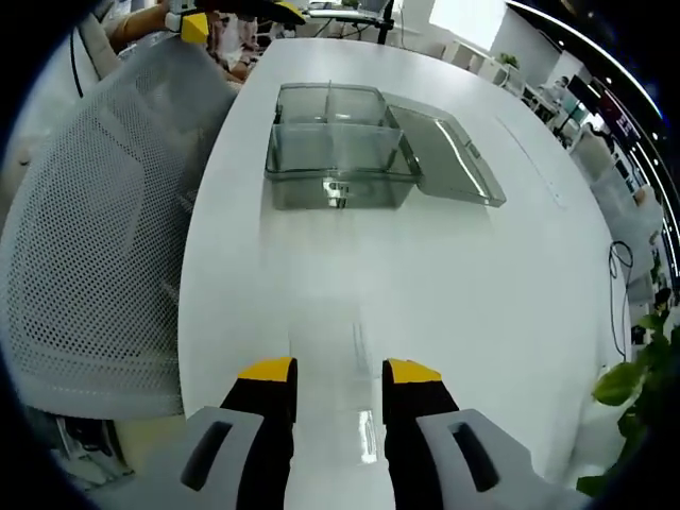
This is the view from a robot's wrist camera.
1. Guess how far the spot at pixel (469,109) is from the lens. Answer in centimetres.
around 34.2 centimetres
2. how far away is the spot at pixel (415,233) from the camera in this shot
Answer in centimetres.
around 18.9 centimetres
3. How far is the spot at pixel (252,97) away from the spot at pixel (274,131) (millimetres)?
around 199 millimetres
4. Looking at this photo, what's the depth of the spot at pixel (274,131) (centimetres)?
around 15.3 centimetres
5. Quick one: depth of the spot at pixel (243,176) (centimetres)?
around 19.1 centimetres
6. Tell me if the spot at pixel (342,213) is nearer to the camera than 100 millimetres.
no
